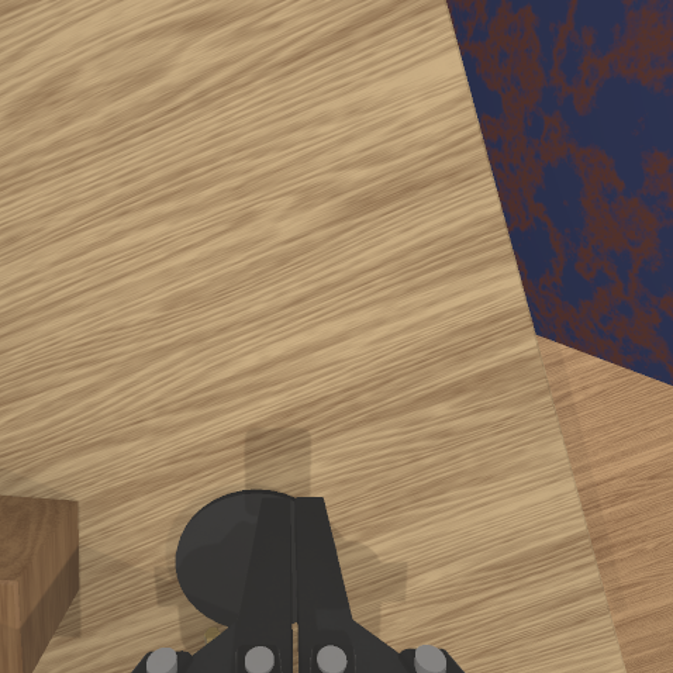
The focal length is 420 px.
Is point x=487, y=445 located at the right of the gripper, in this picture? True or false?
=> true
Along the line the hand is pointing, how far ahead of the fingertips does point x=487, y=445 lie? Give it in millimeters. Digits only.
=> 114
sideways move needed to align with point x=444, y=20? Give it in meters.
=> right: 0.066
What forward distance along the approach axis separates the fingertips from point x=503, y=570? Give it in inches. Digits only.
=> 4.6
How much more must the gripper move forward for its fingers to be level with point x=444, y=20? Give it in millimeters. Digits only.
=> 103
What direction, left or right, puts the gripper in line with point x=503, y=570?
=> right
